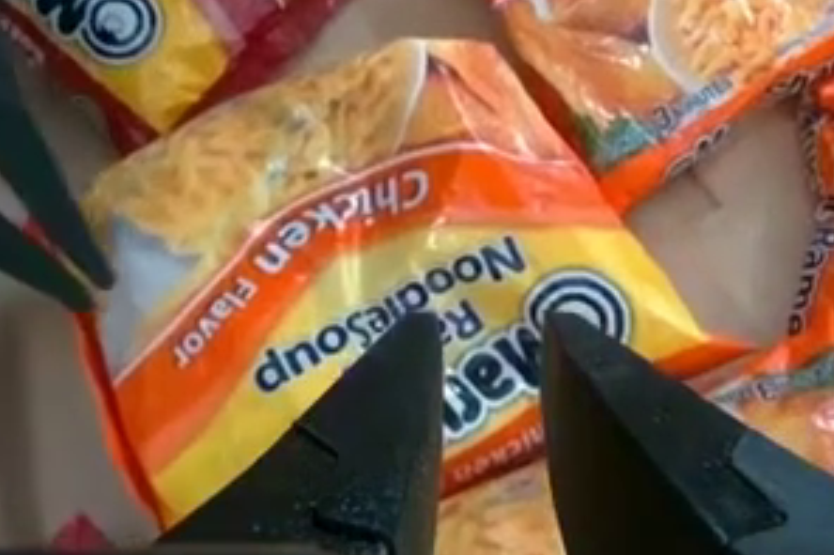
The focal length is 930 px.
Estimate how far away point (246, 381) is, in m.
0.189
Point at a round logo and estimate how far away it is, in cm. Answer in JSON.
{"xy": [576, 291], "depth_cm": 19.6}
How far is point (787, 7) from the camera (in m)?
0.233
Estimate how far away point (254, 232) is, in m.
0.205
